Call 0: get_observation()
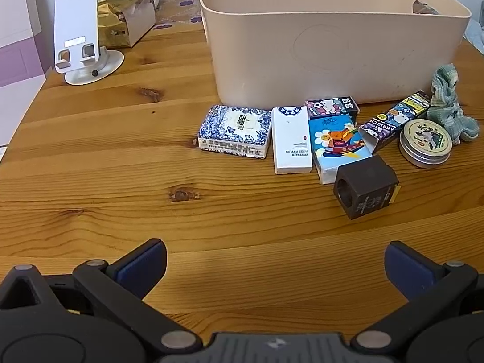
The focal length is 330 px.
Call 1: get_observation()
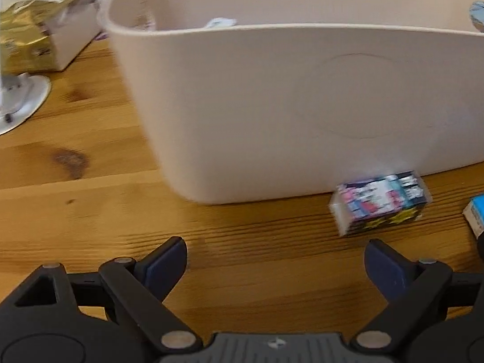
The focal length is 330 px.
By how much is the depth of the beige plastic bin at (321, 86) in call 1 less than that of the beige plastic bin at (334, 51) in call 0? 0.169 metres.
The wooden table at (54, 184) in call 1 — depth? Approximately 0.200 metres.
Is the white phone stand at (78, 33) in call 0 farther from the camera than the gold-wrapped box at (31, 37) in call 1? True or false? True.
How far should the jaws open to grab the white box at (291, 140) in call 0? Approximately 0.031 metres.
